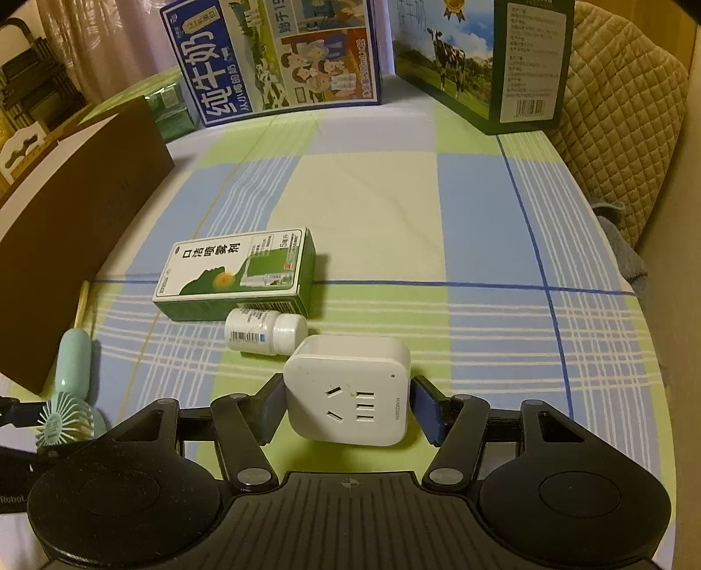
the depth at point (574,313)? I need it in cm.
roughly 19.1 cm
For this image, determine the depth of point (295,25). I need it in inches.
roughly 11.6 in
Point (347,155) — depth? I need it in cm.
roughly 32.1 cm
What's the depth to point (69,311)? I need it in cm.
roughly 24.2 cm
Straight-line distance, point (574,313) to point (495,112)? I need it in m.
roughly 0.246 m
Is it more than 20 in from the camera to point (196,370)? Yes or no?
no
